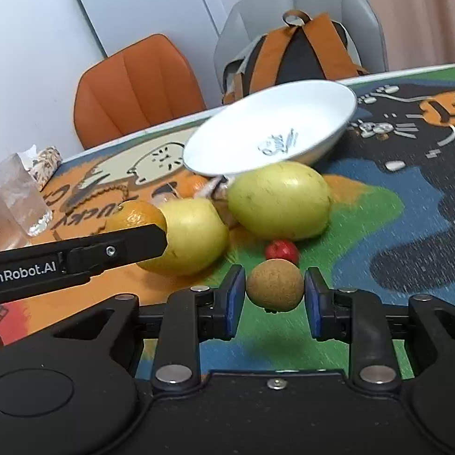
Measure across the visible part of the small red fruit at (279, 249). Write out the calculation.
Physical size: about 2.4 cm
Edges: (265, 247), (298, 253)
Apparent size = sqrt((298 - 265)^2 + (253 - 247)^2) = 34 px
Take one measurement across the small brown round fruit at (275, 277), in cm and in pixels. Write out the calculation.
Physical size: about 2.2 cm
Edges: (275, 258), (275, 312)
Apparent size = 312 - 258 = 54 px
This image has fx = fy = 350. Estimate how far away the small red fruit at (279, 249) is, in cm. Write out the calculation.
Depth = focal length * physical size / apparent size = 350 * 2.4 / 34 = 24.7 cm
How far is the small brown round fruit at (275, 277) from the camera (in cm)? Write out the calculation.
Depth = focal length * physical size / apparent size = 350 * 2.2 / 54 = 14.3 cm
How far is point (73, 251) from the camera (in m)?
0.119
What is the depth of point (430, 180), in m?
0.277
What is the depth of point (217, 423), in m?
0.045
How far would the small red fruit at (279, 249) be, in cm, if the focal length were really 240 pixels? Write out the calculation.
Depth = focal length * physical size / apparent size = 240 * 2.4 / 34 = 16.9 cm
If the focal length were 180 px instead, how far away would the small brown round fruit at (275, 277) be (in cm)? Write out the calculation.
Depth = focal length * physical size / apparent size = 180 * 2.2 / 54 = 7.3 cm
